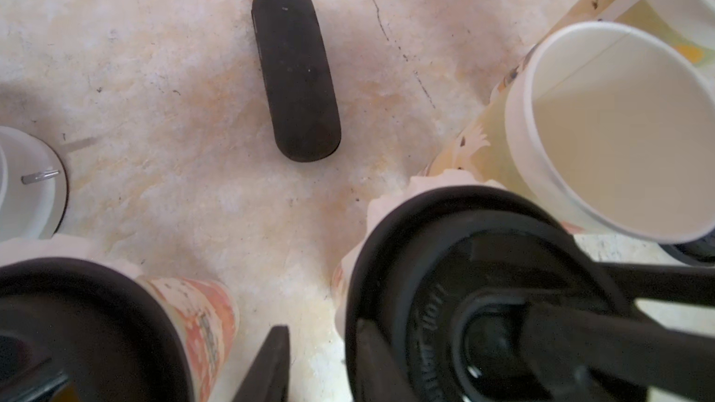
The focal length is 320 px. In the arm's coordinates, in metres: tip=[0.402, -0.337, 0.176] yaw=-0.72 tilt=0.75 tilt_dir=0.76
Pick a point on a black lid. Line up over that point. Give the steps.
Black lid: pixel (44, 323)
Going straight down, the gripper lands at: (303, 287)
Offset right in the picture ≈ -0.070 m
Offset up in the picture ≈ 0.008 m, after correcting for the viewing angle (in raw pixels, the point is below the landing spot)
Picture right, in the arm's axes = (cos(yaw), sin(yaw)) = (cos(-0.72), sin(-0.72)) = (0.752, -0.659)
Picture up, in the arm's axes = (-sin(yaw), cos(yaw)) = (0.659, 0.752)
Move = offset right × picture right + offset up × picture up = -0.070 × (0.752, -0.659) + 0.008 × (0.659, 0.752) = (-0.047, 0.052) m
Goal = tip + move = (0.402, -0.337) + (-0.047, 0.052) = (0.355, -0.285) m
Distance to move = √((-0.047)² + 0.052²) = 0.070 m
Lined up before moving (within 0.02 m)? 0.070 ≥ 0.02, so no
